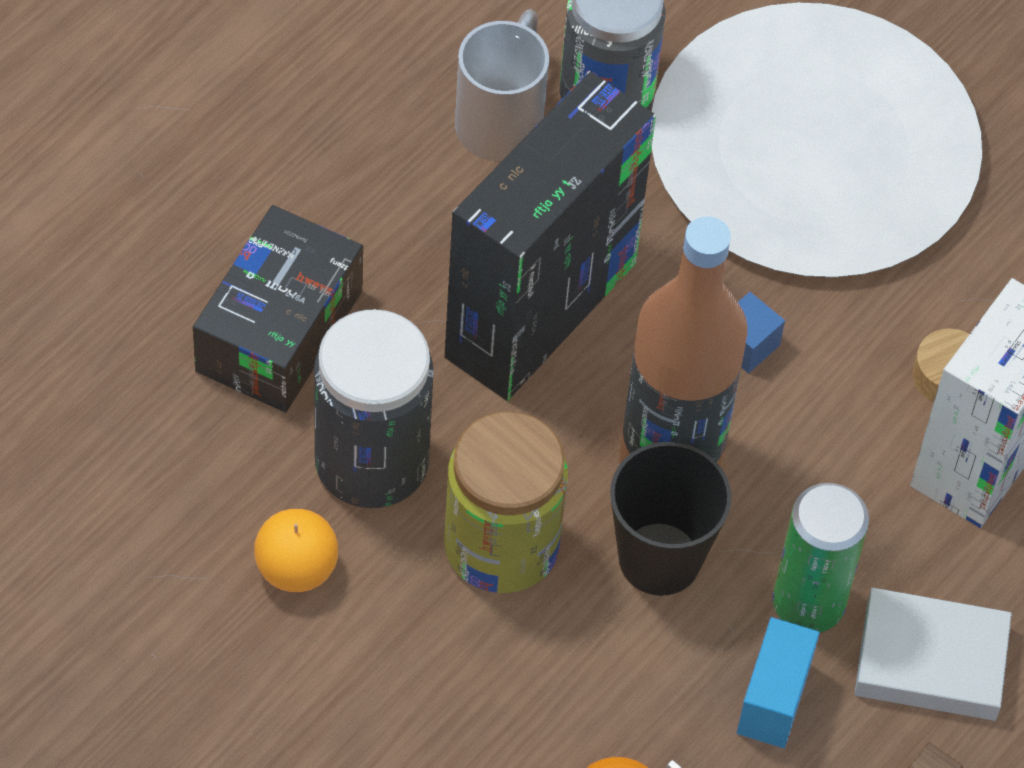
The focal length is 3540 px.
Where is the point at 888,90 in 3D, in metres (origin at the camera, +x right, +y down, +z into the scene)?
(0.296, -0.231, 2.781)

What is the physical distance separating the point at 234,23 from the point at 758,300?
48.5 centimetres

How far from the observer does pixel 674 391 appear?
96.50 inches

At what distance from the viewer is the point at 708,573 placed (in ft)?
8.395

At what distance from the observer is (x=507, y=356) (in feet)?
8.444

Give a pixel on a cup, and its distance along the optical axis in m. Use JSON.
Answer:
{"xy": [667, 514], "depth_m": 2.564}

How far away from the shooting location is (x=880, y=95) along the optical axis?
2781 millimetres

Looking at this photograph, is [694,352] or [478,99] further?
[478,99]

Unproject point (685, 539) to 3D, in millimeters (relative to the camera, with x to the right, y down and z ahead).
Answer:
(126, 113, 2568)

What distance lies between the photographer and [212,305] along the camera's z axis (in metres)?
2.581

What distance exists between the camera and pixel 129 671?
8.194ft

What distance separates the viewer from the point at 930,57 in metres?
2.787

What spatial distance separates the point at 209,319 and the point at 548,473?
0.973 ft

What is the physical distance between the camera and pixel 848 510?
2.437 metres

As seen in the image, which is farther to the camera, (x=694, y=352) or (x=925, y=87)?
(x=925, y=87)

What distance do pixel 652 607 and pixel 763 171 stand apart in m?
0.391

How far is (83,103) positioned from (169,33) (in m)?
0.094

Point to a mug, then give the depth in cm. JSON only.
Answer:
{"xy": [500, 86], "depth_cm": 276.3}
